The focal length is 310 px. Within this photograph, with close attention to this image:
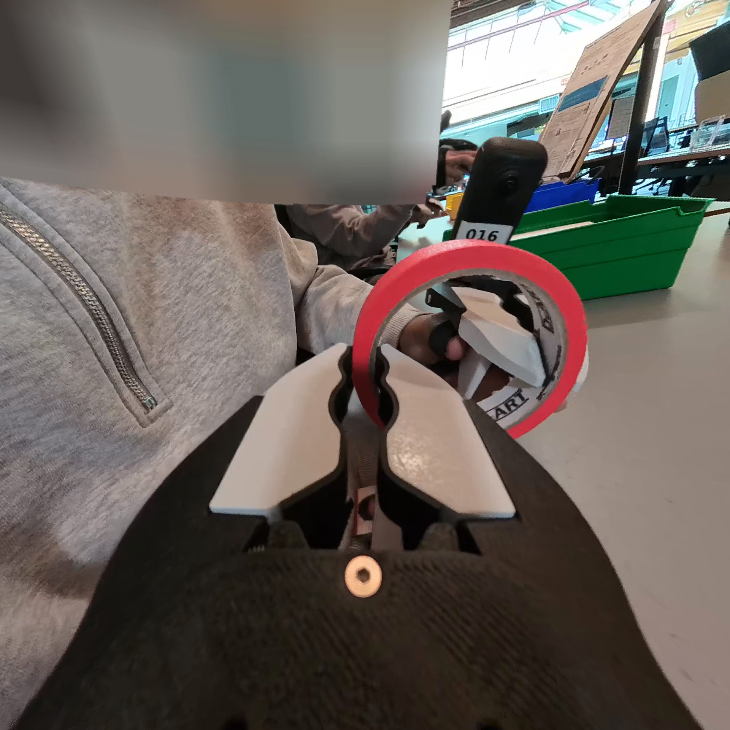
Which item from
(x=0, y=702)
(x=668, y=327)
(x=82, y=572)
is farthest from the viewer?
(x=668, y=327)

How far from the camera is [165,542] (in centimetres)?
5.8

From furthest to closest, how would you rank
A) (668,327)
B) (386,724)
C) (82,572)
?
(668,327) > (82,572) > (386,724)

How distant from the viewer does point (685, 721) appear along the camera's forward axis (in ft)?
0.133

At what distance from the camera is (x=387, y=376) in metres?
0.107

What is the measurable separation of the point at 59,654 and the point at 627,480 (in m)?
0.299

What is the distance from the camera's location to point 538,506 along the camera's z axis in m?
0.066

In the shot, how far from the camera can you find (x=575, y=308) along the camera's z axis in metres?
0.115

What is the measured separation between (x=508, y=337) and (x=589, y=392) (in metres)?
0.179

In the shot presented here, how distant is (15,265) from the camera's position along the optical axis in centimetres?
13.5

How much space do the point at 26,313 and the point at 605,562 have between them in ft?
0.709

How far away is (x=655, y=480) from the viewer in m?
0.188

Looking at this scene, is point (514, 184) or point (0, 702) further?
point (514, 184)

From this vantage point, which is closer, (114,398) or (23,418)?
(23,418)

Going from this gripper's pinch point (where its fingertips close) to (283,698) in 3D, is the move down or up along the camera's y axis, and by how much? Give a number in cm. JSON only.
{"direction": "down", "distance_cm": 4.9}

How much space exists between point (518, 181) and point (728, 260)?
47.8 cm

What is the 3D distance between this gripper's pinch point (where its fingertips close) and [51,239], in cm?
16.2

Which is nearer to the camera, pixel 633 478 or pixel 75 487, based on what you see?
pixel 75 487

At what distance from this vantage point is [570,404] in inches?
10.21

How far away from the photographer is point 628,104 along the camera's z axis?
2907 mm

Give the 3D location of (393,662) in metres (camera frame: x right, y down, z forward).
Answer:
(0.004, 0.041, 0.042)

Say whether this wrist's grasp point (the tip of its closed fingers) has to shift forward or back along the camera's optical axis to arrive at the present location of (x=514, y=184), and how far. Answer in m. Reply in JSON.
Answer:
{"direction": "forward", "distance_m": 0.061}

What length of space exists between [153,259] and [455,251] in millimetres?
198

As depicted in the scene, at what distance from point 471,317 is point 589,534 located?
0.121 m

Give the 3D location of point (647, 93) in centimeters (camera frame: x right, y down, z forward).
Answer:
(107.3, -103.0, 116.3)

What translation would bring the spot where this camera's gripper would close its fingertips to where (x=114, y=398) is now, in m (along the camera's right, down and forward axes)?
(-0.130, 0.024, 0.014)

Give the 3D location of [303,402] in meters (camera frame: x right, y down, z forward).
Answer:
(-0.019, 0.011, 0.094)
